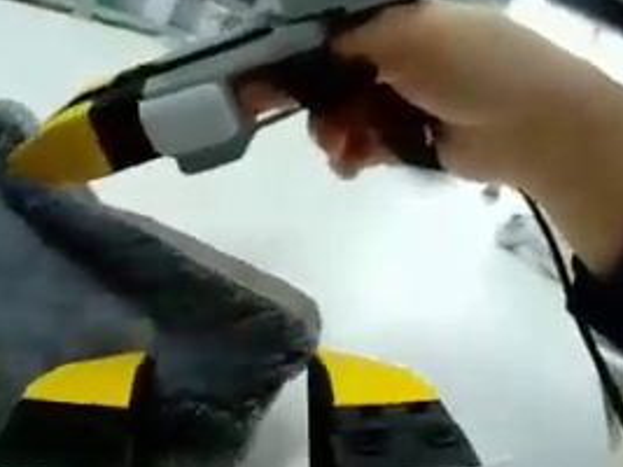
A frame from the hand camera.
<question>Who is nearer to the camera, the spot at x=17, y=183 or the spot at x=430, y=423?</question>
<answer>The spot at x=430, y=423</answer>
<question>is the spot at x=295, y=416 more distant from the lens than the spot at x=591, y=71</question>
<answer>Yep</answer>
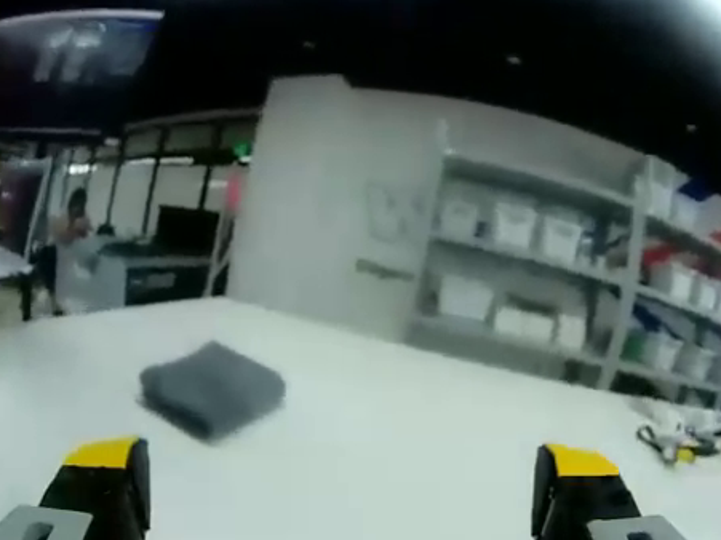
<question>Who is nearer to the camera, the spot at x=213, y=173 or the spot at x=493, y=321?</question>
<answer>The spot at x=493, y=321</answer>
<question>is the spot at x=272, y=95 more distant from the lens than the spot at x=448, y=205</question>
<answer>Yep</answer>
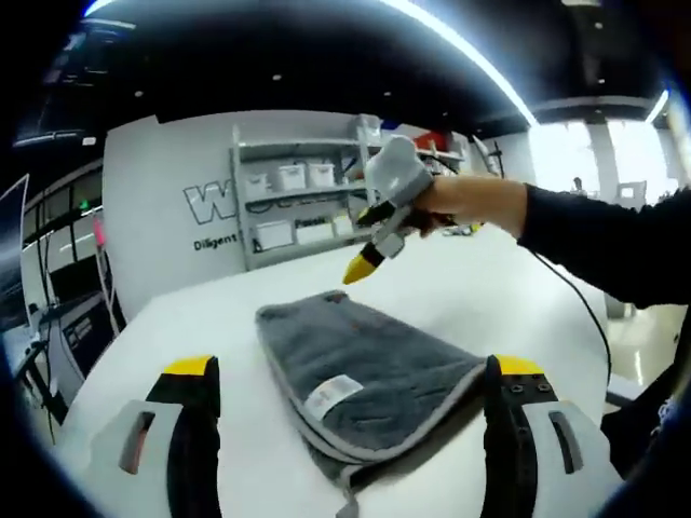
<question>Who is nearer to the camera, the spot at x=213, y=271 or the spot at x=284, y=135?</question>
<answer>The spot at x=213, y=271</answer>
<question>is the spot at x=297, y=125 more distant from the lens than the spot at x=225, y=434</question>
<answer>Yep</answer>
